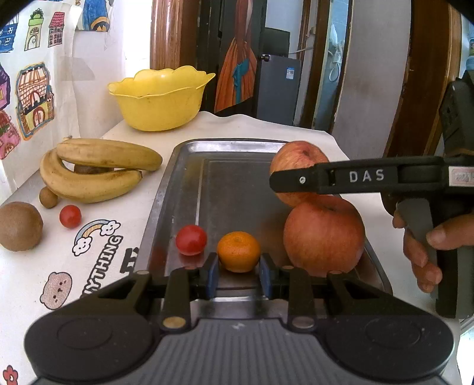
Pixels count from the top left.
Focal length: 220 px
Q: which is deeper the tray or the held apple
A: Comparing the held apple and the tray, the more distant object is the tray.
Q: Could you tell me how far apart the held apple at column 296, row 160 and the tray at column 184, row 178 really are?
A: As the crow flies, the held apple to the tray is 0.147 metres.
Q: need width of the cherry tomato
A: The width of the cherry tomato is 0.025 metres.
